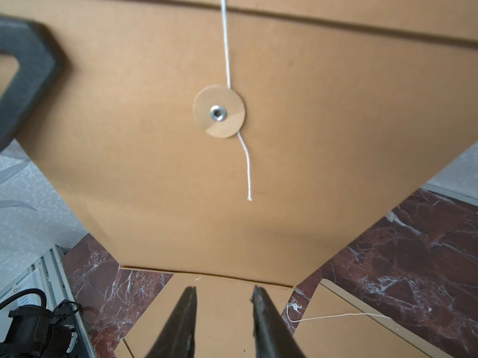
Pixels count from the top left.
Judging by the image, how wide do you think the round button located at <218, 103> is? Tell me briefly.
About 0.9 inches.
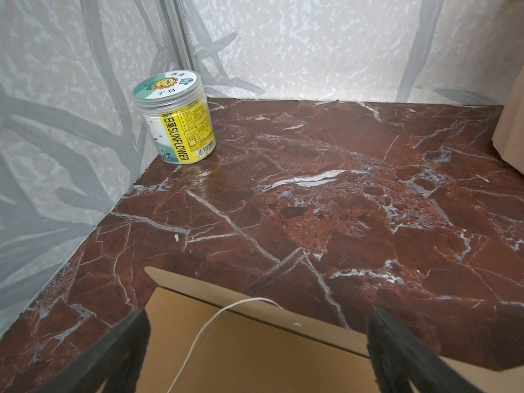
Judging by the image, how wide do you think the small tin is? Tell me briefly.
About 3.0 inches.
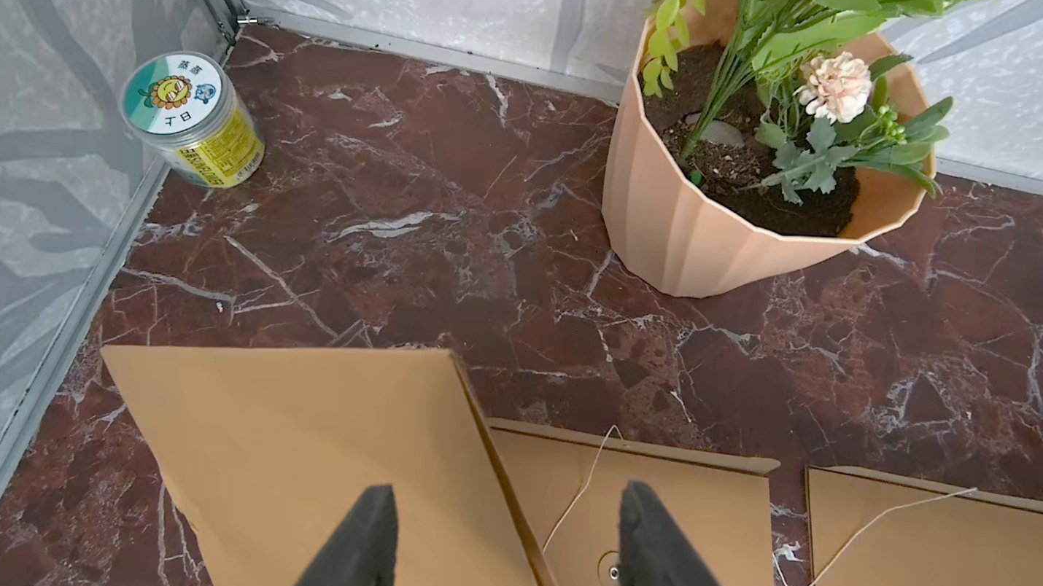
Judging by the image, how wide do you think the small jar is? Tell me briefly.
About 3.1 inches.
